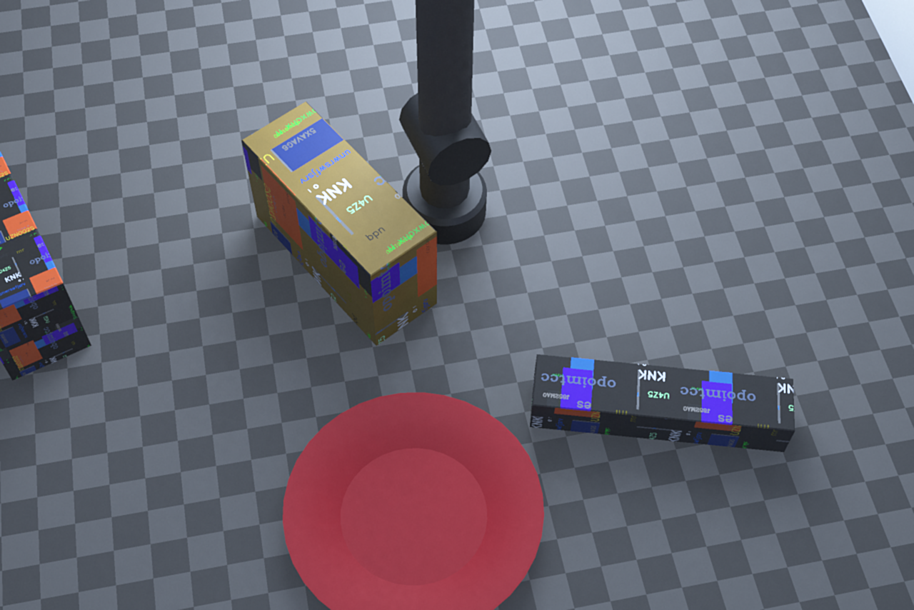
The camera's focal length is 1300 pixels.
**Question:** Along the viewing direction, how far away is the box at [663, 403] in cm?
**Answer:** 98.2 cm

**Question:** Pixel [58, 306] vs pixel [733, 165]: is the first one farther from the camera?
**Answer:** no

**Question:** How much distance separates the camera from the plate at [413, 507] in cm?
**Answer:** 97.2 cm

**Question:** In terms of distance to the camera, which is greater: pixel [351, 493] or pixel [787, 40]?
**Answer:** pixel [787, 40]

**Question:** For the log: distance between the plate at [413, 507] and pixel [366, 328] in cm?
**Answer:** 15.5 cm

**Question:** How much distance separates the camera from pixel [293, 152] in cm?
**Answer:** 102.0 cm

